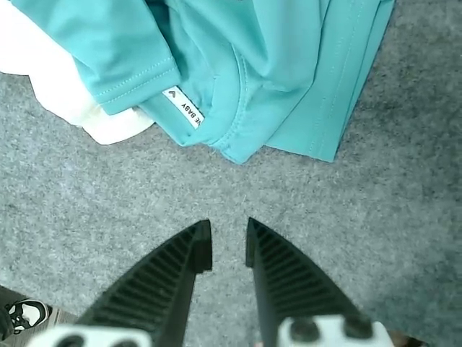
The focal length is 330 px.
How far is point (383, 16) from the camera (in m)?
0.203
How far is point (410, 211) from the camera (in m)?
0.226
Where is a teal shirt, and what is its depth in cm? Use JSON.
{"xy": [274, 65], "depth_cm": 19.5}
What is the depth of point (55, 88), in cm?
21.2
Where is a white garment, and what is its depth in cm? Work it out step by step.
Location: (109, 127)
Endpoints: (41, 104), (75, 64)
Span in pixels = √((75 - 41)² + (104 - 64)²) = 52 px
Real span ≈ 3.5 cm
Depth = focal length · real span / span in pixels = 330 · 3.5 / 52 = 22.2 cm
